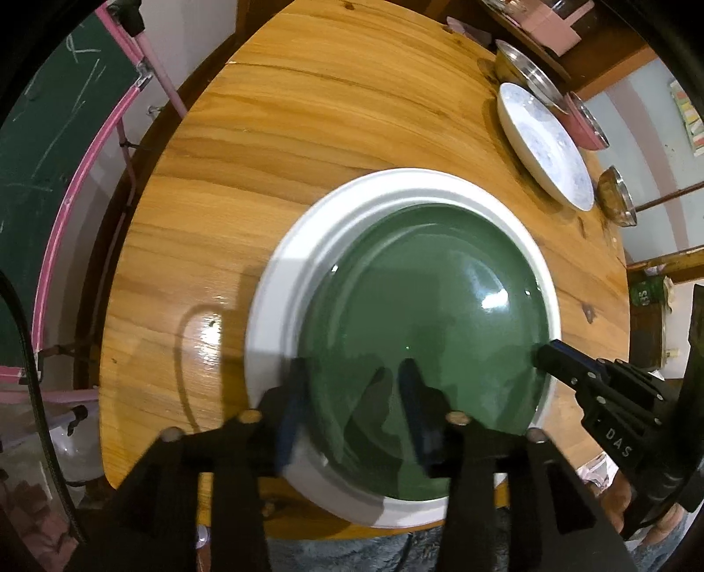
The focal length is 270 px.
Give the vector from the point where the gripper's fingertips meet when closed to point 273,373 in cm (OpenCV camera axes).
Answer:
(-3.4, -0.1, -1.5)

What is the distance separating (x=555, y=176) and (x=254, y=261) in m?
0.34

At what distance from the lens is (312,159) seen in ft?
0.50

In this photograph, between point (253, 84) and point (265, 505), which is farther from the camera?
point (253, 84)

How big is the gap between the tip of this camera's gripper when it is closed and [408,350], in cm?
3.3

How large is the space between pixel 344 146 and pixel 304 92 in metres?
0.06

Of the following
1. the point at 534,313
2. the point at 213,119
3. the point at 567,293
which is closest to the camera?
the point at 213,119

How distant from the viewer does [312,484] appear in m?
0.11

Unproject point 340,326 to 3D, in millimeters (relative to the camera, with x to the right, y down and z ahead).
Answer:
(-5, 13, 128)

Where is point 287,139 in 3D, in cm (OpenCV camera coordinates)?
(-4.0, -10.3, 15.0)

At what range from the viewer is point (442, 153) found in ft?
0.60

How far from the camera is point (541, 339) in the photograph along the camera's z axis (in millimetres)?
164

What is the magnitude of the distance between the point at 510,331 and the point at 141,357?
0.745 feet

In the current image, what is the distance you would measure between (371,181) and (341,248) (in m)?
0.04

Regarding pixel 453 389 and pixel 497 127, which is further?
pixel 497 127

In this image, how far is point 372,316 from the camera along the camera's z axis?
0.443 feet

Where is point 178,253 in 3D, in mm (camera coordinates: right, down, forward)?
(-93, -25, 125)

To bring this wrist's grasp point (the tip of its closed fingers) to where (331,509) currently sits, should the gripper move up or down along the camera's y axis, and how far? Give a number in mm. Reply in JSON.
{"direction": "down", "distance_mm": 76}

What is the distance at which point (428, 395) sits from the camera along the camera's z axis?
0.293 ft

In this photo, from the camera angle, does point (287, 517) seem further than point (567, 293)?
No

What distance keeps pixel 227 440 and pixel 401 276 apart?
0.11m

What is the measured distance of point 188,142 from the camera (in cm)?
13.2

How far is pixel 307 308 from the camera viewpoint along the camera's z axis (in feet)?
0.41

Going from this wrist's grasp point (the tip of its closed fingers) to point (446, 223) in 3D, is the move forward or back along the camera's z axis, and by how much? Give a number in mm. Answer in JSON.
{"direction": "forward", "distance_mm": 19}

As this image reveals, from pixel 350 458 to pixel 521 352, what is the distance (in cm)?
13.5

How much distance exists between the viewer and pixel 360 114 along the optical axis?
168mm

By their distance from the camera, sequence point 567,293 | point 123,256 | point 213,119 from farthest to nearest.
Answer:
point 567,293 → point 213,119 → point 123,256
